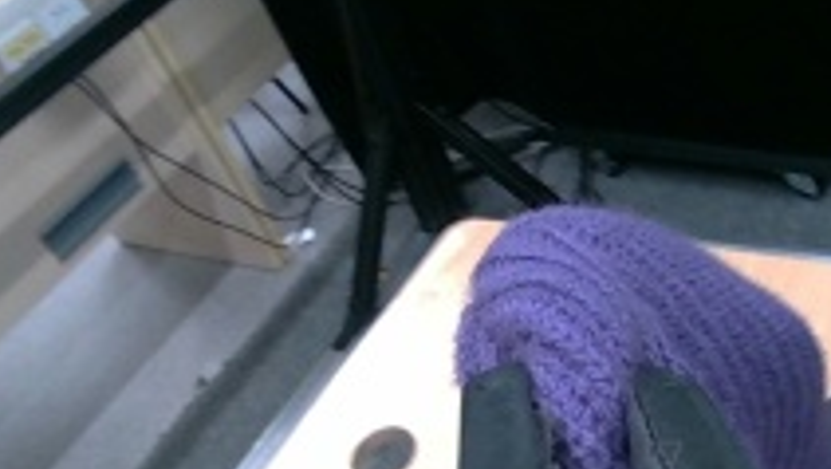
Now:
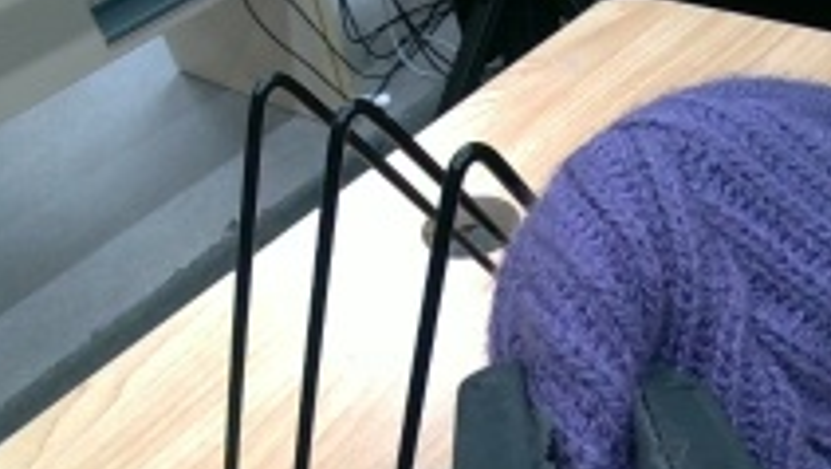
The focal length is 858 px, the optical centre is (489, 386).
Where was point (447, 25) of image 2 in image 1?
[346, 157]
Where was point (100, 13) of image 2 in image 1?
[49, 238]
